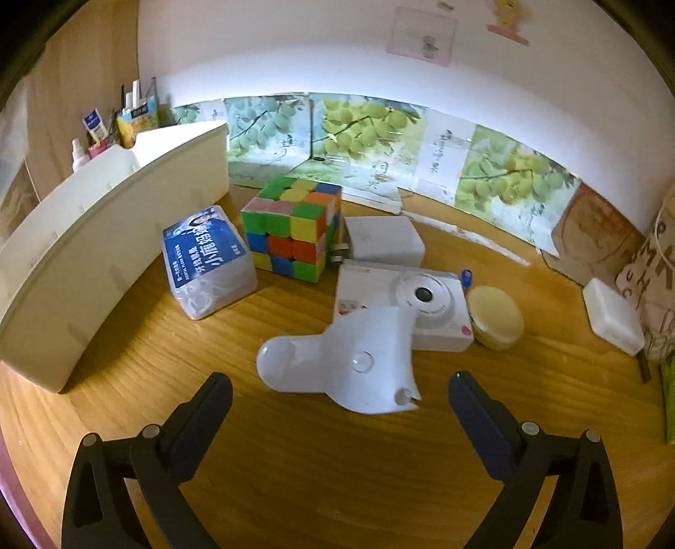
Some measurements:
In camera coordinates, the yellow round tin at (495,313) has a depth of 16.6 centimetres.
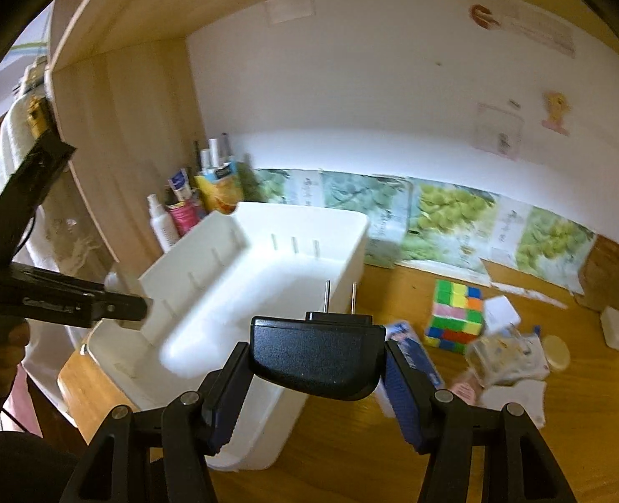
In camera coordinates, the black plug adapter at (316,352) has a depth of 9.8 centimetres.
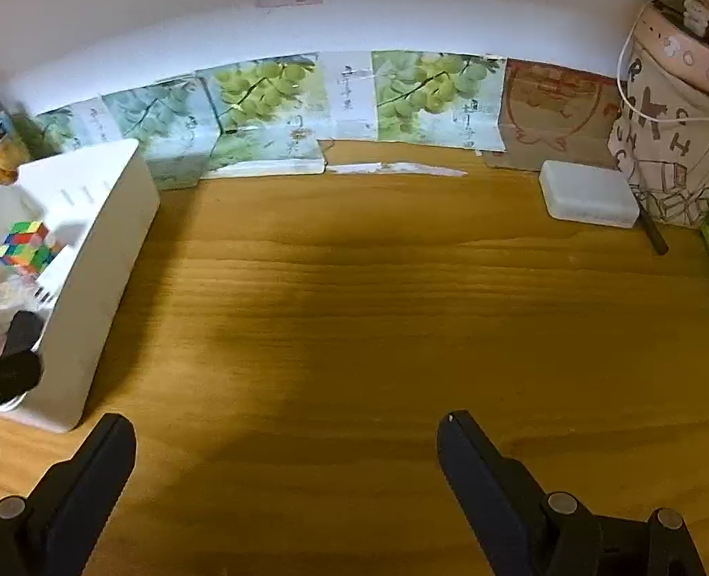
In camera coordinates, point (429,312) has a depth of 35.1 centimetres.
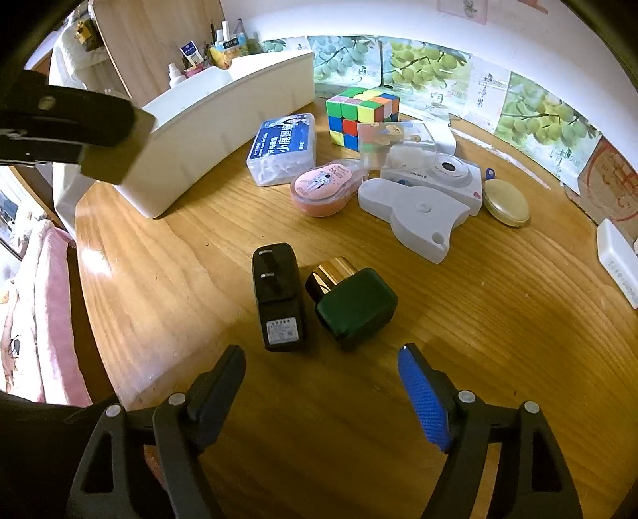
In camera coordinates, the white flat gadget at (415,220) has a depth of 15.8 centimetres.
